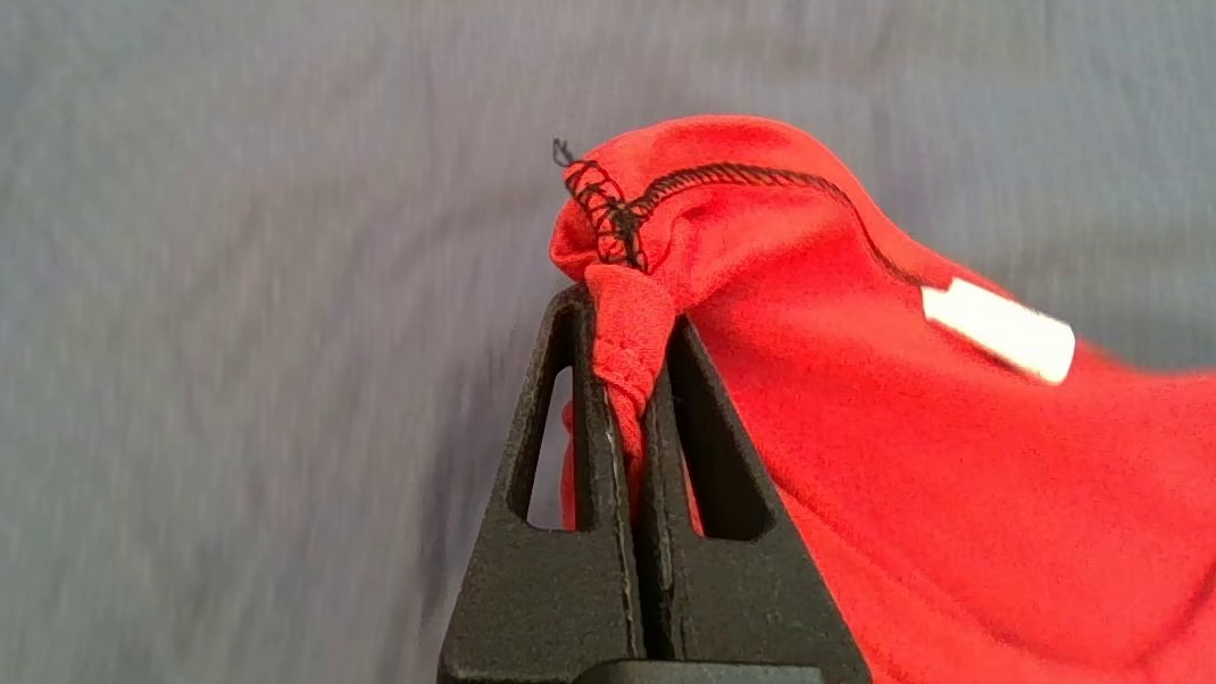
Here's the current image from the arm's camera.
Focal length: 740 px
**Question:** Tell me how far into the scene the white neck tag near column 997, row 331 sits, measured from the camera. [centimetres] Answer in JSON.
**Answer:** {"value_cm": 14.9}

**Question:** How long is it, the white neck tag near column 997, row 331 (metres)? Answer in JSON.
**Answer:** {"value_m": 0.033}

